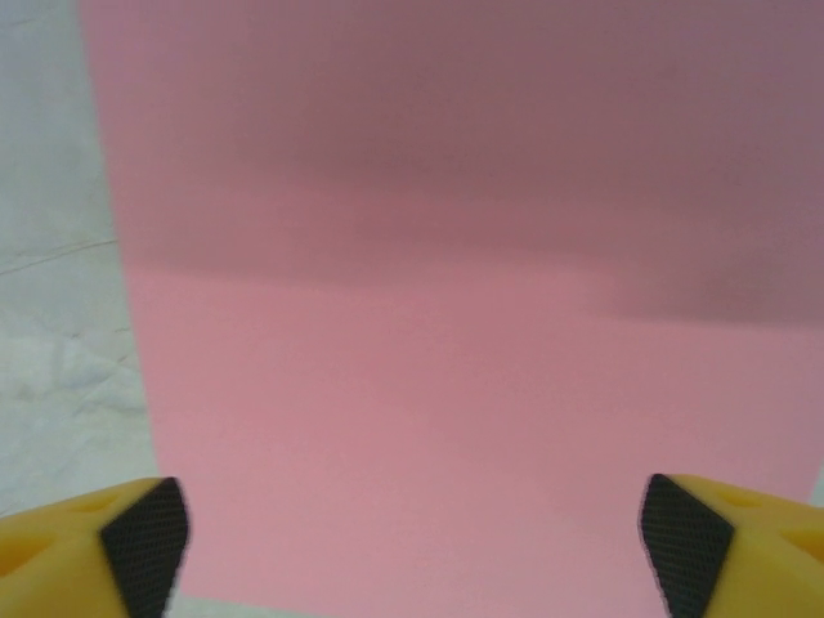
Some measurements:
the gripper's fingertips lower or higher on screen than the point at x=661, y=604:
higher
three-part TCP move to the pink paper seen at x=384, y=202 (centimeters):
left: 0.7, then up: 4.2, then forward: 5.3
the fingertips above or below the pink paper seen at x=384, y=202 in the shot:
below
